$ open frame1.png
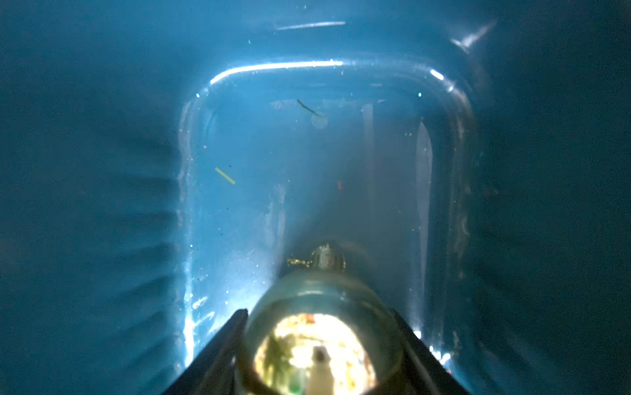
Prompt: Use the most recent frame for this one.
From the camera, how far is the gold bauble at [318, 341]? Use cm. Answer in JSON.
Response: {"answer_cm": 6.3}

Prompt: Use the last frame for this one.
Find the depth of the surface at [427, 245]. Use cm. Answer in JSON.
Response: {"answer_cm": 10.0}

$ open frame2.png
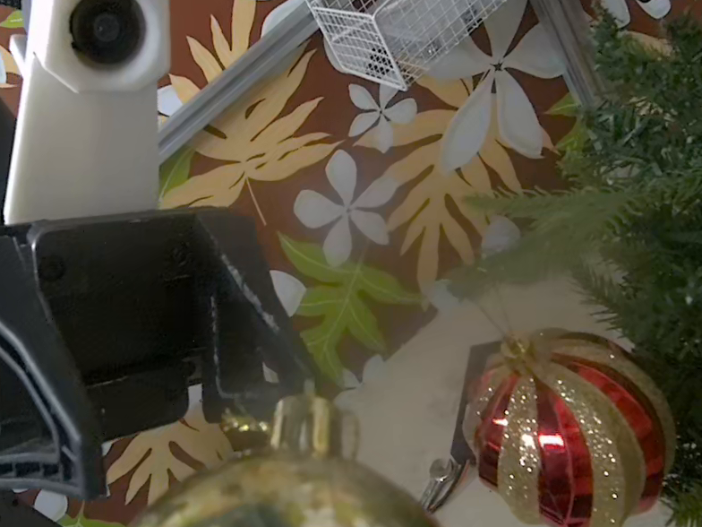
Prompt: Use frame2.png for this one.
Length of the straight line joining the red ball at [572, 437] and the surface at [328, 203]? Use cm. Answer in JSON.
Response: {"answer_cm": 60.8}

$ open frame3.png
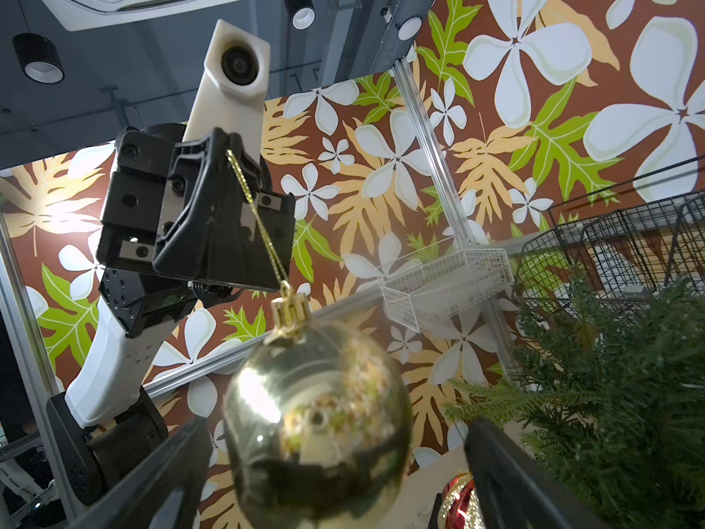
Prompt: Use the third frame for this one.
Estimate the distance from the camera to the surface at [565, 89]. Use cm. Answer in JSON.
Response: {"answer_cm": 50.3}

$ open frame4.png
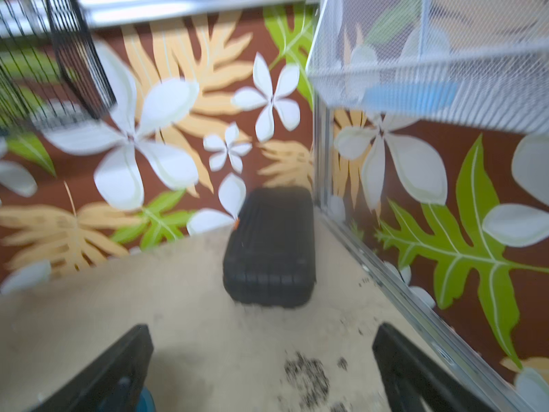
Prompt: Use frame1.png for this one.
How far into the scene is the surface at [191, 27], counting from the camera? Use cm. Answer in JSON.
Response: {"answer_cm": 8.7}

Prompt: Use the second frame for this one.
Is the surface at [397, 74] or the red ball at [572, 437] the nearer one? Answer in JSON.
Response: {"answer": "red ball at [572, 437]"}

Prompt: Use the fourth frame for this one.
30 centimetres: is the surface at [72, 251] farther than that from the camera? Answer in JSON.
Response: {"answer": true}

